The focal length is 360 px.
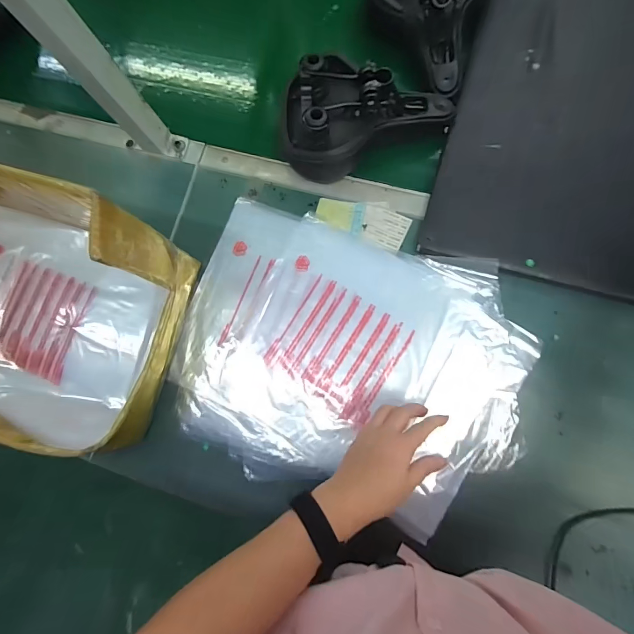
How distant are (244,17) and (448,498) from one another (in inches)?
72.11

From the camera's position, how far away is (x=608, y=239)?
1.579 ft

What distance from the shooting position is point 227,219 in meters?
0.594

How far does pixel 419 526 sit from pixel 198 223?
1.820 ft

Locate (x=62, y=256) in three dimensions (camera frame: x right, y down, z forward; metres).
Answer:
(-0.415, -0.098, 0.590)

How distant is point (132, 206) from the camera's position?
67.2 centimetres

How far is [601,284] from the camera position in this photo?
477 mm

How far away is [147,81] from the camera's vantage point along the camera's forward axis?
0.640m

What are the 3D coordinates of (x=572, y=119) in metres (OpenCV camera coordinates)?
(0.371, -0.286, 0.526)

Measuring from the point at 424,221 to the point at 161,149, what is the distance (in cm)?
44.8

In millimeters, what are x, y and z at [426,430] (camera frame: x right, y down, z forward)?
(122, 127, 404)

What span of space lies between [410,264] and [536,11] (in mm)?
428

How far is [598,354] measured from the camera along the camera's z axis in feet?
1.598

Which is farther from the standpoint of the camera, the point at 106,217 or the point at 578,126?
the point at 578,126

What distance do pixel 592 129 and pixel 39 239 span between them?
2.858 ft

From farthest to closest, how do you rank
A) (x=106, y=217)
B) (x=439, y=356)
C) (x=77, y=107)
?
1. (x=77, y=107)
2. (x=439, y=356)
3. (x=106, y=217)

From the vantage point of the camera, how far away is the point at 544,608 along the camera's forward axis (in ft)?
0.915

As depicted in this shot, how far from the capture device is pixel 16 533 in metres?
1.267

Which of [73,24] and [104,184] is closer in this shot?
[73,24]

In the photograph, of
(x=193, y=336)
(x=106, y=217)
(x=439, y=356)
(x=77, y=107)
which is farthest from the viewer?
(x=77, y=107)

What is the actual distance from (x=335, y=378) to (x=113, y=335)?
13.76 inches

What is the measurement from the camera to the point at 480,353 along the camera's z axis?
0.508 metres
